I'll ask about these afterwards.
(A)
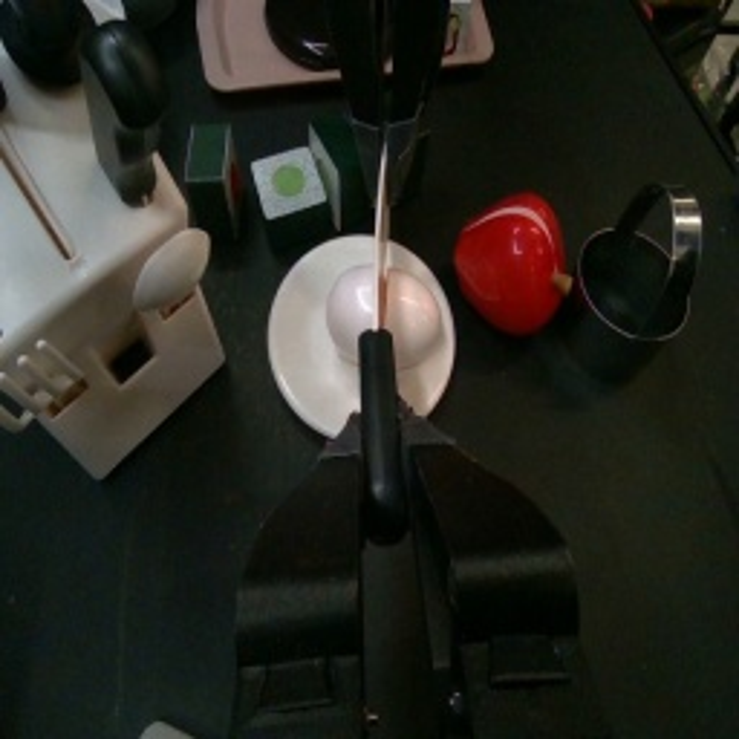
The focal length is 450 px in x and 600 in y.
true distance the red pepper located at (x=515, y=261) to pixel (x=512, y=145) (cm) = 13.1
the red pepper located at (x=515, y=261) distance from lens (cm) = 24.7
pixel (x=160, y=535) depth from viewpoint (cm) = 22.0
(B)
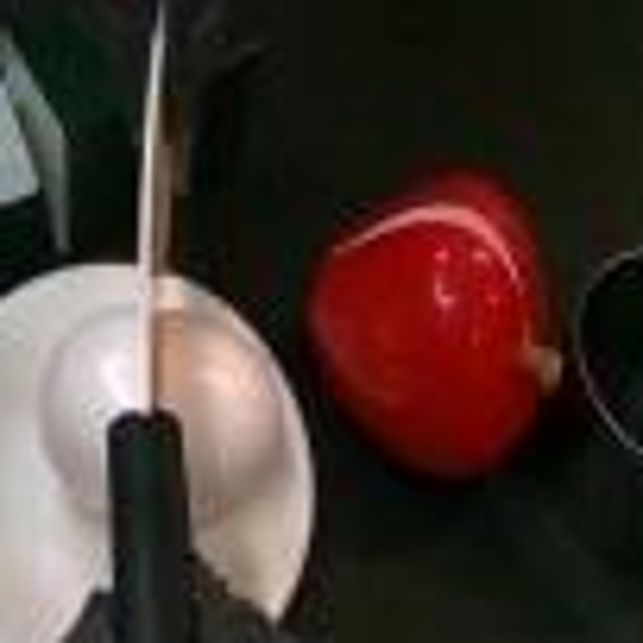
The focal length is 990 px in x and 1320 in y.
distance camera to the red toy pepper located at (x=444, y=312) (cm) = 26.7
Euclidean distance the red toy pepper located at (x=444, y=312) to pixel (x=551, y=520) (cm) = 6.3
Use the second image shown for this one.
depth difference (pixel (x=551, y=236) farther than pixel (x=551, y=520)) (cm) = 5.7
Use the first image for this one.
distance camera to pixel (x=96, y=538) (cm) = 21.8
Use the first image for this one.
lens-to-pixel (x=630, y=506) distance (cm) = 24.5
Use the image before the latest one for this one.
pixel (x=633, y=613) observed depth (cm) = 22.5
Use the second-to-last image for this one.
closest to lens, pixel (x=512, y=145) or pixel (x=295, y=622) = pixel (x=295, y=622)
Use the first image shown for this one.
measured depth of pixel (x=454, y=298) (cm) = 28.7
